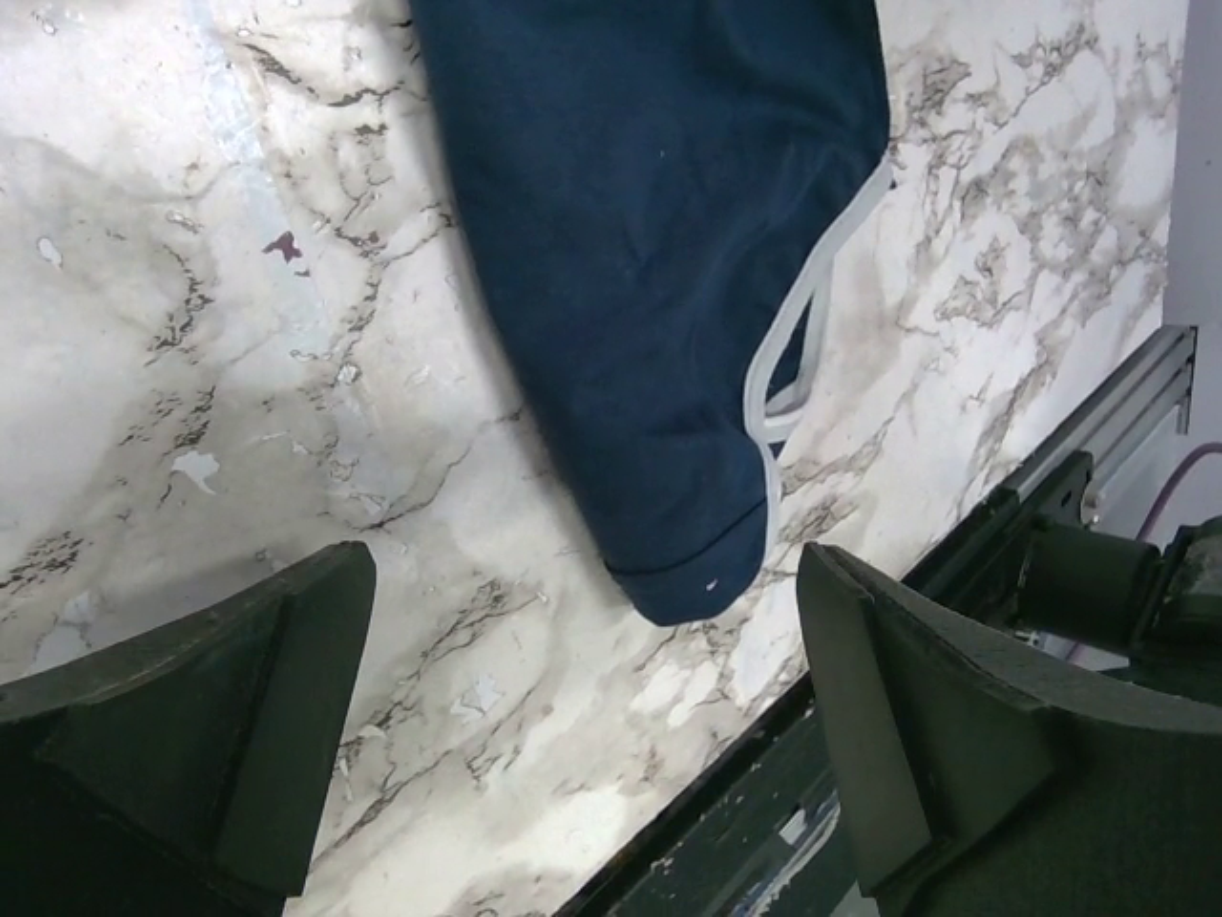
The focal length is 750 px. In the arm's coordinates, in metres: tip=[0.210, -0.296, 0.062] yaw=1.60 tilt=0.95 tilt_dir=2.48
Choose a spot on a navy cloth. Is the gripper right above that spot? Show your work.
Navy cloth: pixel (655, 157)
Spot straight below the gripper: (455, 514)
Gap right in the picture ≈ 0.057 m
Gap up in the picture ≈ 0.088 m
Picture right, in the arm's axes = (cos(yaw), sin(yaw)) = (cos(1.60), sin(1.60)) = (-0.029, 1.000)
Picture up, in the arm's axes = (-sin(yaw), cos(yaw)) = (-1.000, -0.029)
Move = gap right × picture right + gap up × picture up = 0.057 × (-0.029, 1.000) + 0.088 × (-1.000, -0.029) = (-0.090, 0.054) m
Goal = tip + move = (0.210, -0.296) + (-0.090, 0.054) = (0.120, -0.242) m
Distance to move = √((-0.090)² + 0.054²) = 0.105 m
Lined up (within 0.02 m)? 0.105 ≥ 0.02, so no
